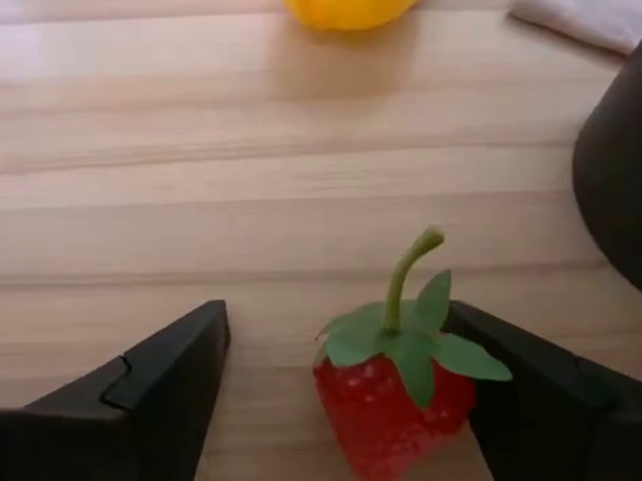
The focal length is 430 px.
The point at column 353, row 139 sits 128 millimetres from the camera.
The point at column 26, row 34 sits 134 millimetres from the camera.
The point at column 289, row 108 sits 131 millimetres from the camera.
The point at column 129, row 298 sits 107 millimetres from the camera.
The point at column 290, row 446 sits 98 millimetres from the camera.
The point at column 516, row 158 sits 130 millimetres from the camera.
